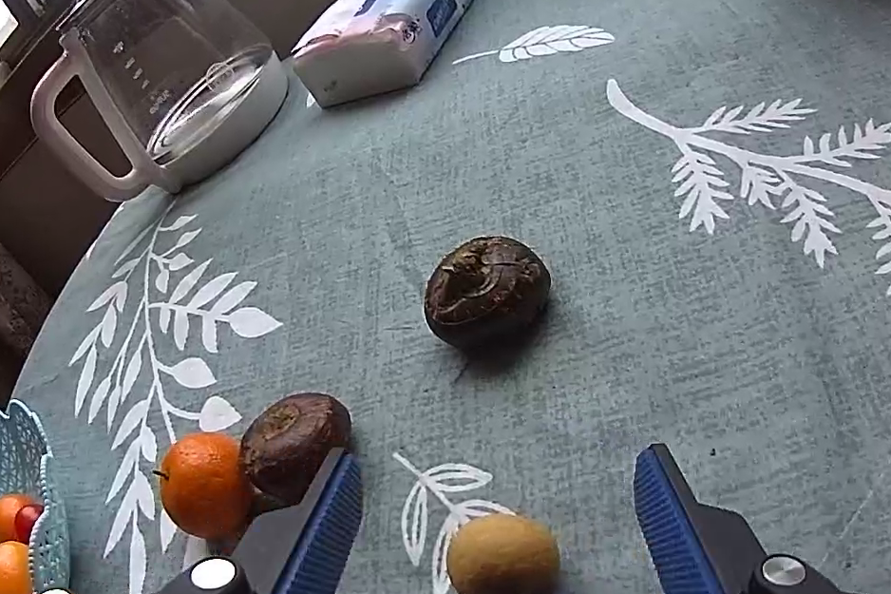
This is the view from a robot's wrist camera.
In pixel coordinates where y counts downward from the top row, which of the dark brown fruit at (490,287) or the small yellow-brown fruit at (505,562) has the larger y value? the small yellow-brown fruit
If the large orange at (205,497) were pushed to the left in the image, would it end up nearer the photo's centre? no
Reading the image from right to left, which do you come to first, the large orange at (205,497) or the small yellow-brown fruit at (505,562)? the small yellow-brown fruit
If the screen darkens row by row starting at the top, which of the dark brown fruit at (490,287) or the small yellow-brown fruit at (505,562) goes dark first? the dark brown fruit
